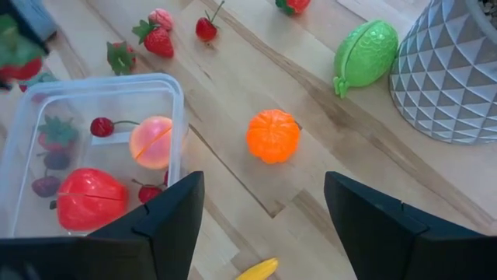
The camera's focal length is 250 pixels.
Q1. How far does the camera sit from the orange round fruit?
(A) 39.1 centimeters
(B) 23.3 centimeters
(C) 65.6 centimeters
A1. B

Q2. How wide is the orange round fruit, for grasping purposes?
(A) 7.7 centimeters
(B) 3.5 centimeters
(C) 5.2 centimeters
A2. C

